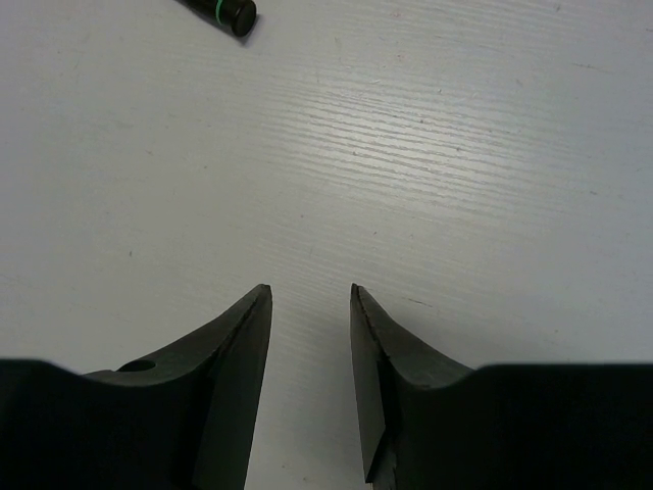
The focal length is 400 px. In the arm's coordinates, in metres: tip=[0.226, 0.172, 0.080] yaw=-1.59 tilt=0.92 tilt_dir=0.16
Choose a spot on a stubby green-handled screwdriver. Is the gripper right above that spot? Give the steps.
Stubby green-handled screwdriver: pixel (237, 14)
Spot straight below the gripper: (343, 283)
Gap right in the picture ≈ -0.055 m
Gap up in the picture ≈ 0.141 m
Picture right, in the arm's axes = (cos(yaw), sin(yaw)) = (cos(-1.59), sin(-1.59)) = (-0.019, -1.000)
Picture up, in the arm's axes = (-sin(yaw), cos(yaw)) = (1.000, -0.019)
Move = gap right × picture right + gap up × picture up = -0.055 × (-0.019, -1.000) + 0.141 × (1.000, -0.019) = (0.142, 0.052) m
Target = tip + move = (0.226, 0.172) + (0.142, 0.052) = (0.368, 0.224) m
Length of the move = √(0.142² + 0.052²) = 0.151 m
Lined up (within 0.02 m)? 0.151 ≥ 0.02, so no
